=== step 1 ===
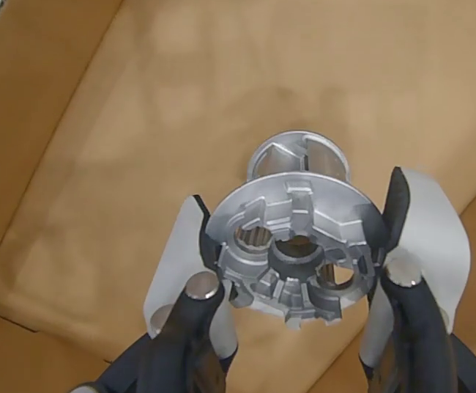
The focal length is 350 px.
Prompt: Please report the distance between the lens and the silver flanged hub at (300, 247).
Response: In camera coordinates, the silver flanged hub at (300, 247) has a depth of 11.2cm.

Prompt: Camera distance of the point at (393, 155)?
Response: Measured from the camera, the point at (393, 155) is 18.0cm away.

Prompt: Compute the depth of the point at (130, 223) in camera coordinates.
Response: In this image, the depth of the point at (130, 223) is roughly 20.2cm.

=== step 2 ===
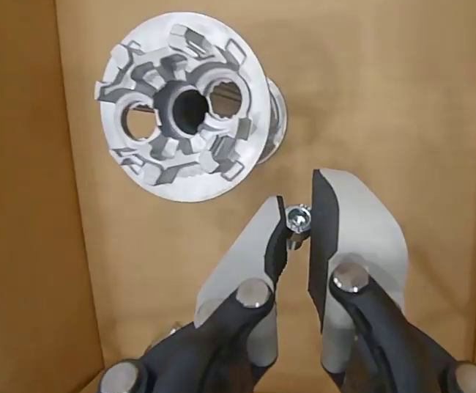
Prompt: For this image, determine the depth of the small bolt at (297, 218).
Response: The estimated depth of the small bolt at (297, 218) from the camera is 11.9cm.

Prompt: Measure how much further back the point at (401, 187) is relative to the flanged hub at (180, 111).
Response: Taking the flanged hub at (180, 111) as the reference, the point at (401, 187) is farther away by 2.6cm.

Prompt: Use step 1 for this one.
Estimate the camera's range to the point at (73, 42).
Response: The picture puts the point at (73, 42) at a depth of 14.2cm.

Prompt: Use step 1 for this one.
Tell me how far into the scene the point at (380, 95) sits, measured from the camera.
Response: As far as I can tell, the point at (380, 95) is 17.0cm from the camera.

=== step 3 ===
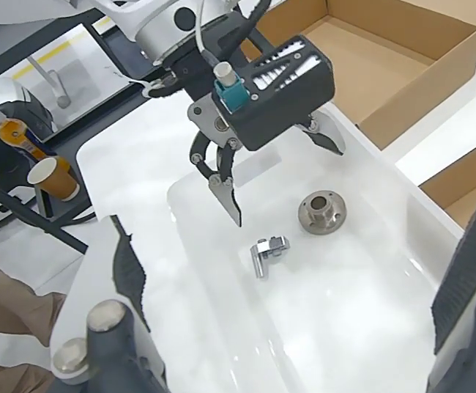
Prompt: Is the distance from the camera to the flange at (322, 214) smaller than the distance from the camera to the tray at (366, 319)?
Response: No.

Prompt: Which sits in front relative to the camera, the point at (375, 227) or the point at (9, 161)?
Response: Looking at the point at (375, 227) and the point at (9, 161), the camera sits closer to the point at (375, 227).

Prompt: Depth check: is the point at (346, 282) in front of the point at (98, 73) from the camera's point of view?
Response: Yes.

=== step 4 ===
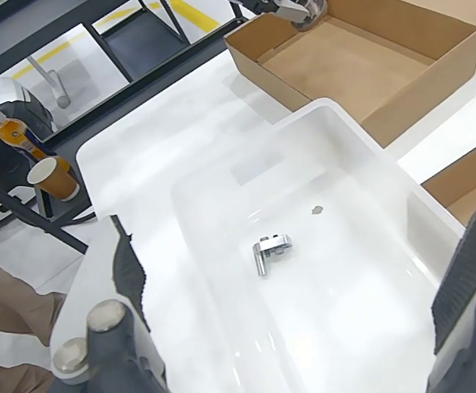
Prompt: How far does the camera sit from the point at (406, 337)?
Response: From where the picture was taken, the point at (406, 337) is about 29.3cm away.

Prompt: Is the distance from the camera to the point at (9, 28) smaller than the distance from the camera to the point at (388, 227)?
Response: No.

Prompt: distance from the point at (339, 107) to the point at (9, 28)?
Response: The distance from the point at (339, 107) to the point at (9, 28) is 86.0cm.

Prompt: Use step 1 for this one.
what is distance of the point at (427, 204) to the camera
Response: The z-distance from the camera to the point at (427, 204) is 9.2cm.

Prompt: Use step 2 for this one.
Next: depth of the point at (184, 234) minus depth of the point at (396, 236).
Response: Seen from the camera, the point at (184, 234) lies further off than the point at (396, 236) by about 10.0cm.

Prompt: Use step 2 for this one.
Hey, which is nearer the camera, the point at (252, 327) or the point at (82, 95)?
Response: Looking at the point at (252, 327) and the point at (82, 95), the camera sits closer to the point at (252, 327).

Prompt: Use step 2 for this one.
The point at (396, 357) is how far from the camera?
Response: The camera sees the point at (396, 357) at a depth of 6.7cm.

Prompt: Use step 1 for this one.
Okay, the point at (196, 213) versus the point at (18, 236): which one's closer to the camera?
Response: Between the point at (196, 213) and the point at (18, 236), the one that comes first in depth is the point at (196, 213).

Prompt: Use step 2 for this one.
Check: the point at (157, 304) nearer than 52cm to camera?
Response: Yes.

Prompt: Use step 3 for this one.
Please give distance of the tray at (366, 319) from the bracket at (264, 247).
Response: Straight-line distance, the tray at (366, 319) to the bracket at (264, 247): 12.6cm.

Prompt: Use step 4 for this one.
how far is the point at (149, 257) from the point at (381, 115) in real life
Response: The Euclidean distance from the point at (381, 115) to the point at (149, 257) measures 32.1cm.

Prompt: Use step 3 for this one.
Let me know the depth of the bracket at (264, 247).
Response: The bracket at (264, 247) sits 38.3cm from the camera.

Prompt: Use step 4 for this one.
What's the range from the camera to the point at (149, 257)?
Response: Measured from the camera, the point at (149, 257) is 45.8cm away.

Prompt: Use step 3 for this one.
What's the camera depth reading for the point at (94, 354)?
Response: The distance from the camera to the point at (94, 354) is 8.0cm.

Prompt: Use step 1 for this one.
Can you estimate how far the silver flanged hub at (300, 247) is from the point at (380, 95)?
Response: The real-world distance between the point at (380, 95) and the silver flanged hub at (300, 247) is approximately 10.4cm.

